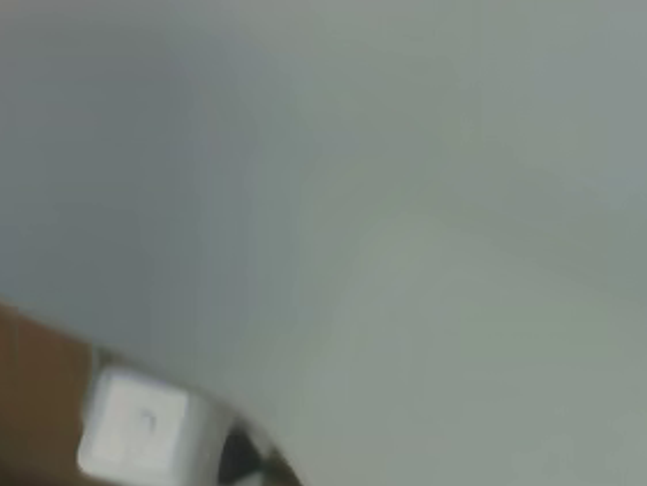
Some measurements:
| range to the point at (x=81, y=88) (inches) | 13.5 |
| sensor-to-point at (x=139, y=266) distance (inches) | 13.0 |
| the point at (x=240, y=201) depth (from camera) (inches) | 13.0 |
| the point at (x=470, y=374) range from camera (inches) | 12.2 |
